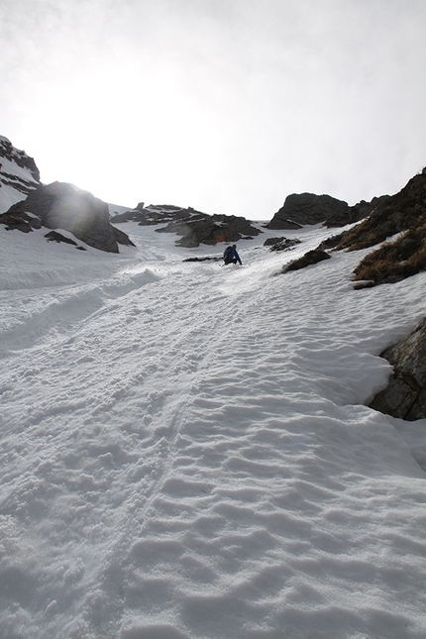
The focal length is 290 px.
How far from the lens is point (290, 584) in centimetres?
228

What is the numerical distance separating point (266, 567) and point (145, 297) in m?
12.4

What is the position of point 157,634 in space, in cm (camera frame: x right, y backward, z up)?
(-38, -199, -212)

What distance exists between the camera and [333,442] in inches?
155

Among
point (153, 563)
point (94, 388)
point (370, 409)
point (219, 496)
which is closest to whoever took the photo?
point (153, 563)

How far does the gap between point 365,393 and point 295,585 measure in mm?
3320

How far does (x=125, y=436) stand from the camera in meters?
4.23

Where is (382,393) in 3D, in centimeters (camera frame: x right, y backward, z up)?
(275, -478, -120)

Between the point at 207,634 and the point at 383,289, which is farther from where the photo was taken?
the point at 383,289

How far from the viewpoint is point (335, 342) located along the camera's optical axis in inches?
247

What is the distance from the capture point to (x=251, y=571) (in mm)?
2383

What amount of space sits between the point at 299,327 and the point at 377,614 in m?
5.65

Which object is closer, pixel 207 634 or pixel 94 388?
pixel 207 634

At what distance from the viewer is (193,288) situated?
15250 millimetres

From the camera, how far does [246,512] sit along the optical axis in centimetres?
292

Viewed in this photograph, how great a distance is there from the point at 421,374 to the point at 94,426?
4992mm

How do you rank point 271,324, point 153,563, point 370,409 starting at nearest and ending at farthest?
point 153,563 < point 370,409 < point 271,324

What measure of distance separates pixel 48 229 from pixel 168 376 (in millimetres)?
29787

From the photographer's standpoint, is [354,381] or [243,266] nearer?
[354,381]

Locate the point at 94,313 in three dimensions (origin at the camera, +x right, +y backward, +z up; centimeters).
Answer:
(-479, -1194, 24)

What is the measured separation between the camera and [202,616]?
2.09 metres

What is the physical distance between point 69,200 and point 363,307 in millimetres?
34483

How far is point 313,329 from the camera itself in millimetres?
7109
